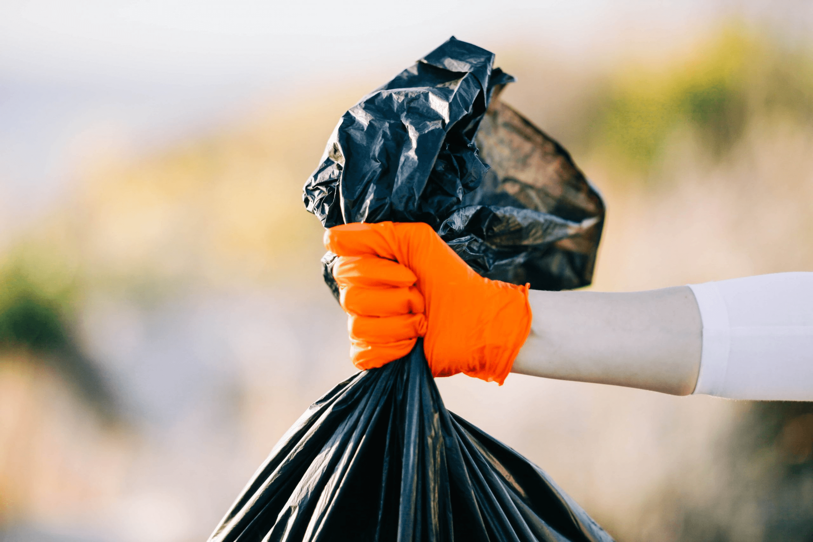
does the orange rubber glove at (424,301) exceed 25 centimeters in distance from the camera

yes

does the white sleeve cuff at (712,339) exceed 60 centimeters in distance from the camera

no

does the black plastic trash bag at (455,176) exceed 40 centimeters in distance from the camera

no

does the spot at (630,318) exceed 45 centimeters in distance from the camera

no

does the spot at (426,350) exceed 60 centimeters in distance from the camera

no

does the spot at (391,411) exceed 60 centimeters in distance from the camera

no

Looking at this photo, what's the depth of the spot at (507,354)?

32.9 centimeters

